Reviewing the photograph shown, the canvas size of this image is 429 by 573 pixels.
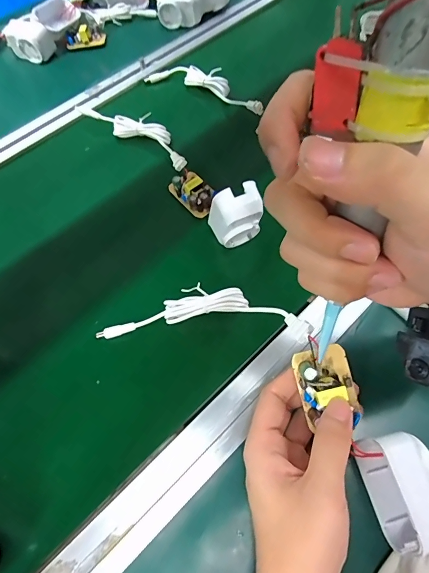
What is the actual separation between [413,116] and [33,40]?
0.626m

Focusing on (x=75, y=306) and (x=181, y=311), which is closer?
(x=181, y=311)

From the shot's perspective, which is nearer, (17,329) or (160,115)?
(17,329)

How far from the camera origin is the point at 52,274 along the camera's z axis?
51.1 centimetres

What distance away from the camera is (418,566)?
0.226 metres

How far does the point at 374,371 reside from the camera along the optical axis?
0.329 metres

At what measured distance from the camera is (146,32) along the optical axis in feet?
2.106

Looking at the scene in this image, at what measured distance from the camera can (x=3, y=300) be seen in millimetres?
476

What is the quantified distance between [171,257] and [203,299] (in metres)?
0.221

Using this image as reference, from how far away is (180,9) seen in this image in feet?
1.854

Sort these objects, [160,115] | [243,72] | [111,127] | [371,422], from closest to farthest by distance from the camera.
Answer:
1. [371,422]
2. [111,127]
3. [160,115]
4. [243,72]

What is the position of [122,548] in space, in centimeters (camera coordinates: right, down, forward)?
(-6.7, 19.1, 26.5)

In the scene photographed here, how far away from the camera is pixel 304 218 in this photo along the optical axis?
0.494 feet

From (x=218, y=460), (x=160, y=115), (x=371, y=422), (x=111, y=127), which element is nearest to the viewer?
(x=218, y=460)

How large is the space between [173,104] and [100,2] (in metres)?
0.288

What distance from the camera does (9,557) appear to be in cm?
27.4

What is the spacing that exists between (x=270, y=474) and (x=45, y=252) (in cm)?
42.7

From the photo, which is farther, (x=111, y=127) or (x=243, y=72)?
(x=243, y=72)

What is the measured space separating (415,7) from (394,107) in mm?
26

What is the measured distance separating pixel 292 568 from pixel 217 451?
102 millimetres

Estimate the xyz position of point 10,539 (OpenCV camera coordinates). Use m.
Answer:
(-0.159, 0.196, 0.281)

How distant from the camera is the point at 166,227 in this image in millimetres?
529

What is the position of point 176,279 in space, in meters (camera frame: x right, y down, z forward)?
(-0.058, -0.010, 0.542)
